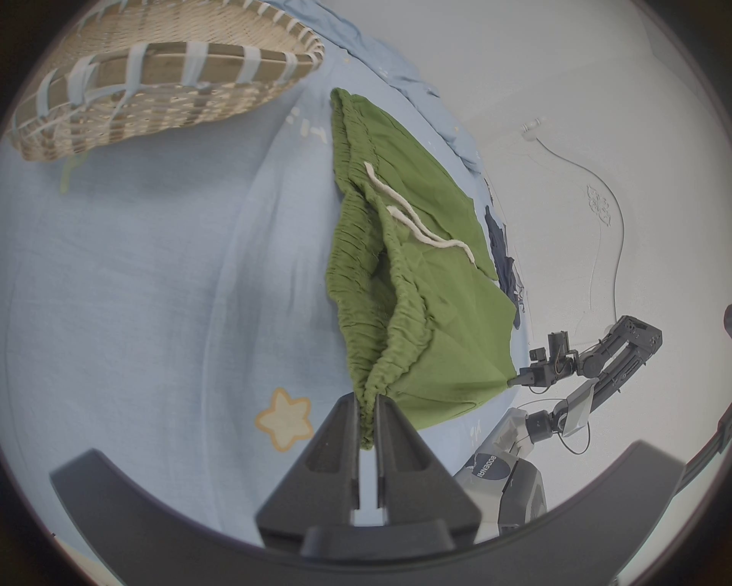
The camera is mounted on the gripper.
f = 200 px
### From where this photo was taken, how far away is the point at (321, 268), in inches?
Around 5.5 inches.

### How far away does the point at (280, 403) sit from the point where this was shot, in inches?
Around 3.9 inches.

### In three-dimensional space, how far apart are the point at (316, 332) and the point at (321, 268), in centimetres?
4.5 centimetres

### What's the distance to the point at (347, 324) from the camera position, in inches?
It's 4.7 inches away.

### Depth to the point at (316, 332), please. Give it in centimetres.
It's 12.6 centimetres away.

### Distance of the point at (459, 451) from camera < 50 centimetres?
Yes

